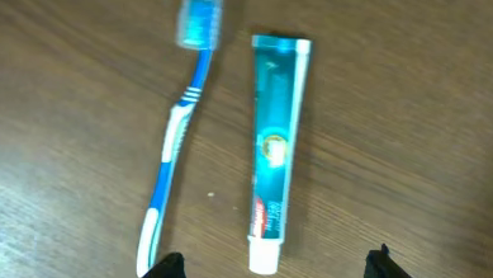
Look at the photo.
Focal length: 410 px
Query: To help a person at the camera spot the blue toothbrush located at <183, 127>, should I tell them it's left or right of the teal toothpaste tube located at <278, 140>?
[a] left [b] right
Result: a
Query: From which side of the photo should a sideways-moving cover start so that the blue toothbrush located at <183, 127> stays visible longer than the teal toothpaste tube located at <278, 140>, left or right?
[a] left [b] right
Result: b
